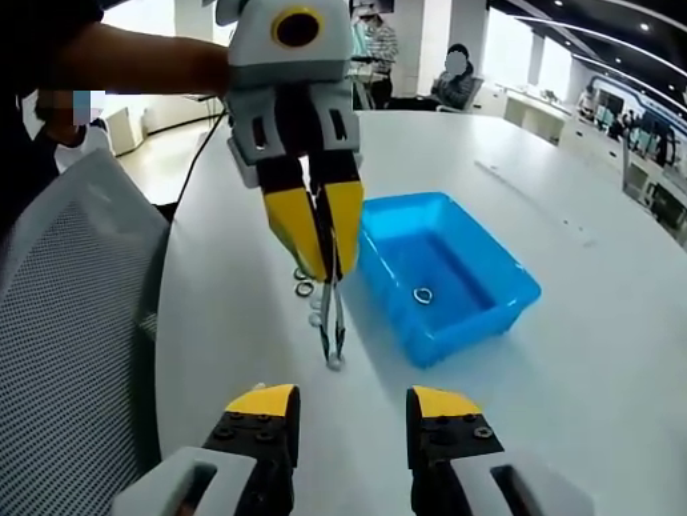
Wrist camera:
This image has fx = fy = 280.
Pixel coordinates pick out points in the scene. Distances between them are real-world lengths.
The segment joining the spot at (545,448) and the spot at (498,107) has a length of 3490 mm.
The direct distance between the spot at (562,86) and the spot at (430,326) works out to 6105 mm.
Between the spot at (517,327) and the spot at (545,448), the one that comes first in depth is the spot at (545,448).
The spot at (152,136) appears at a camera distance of 3393 mm.
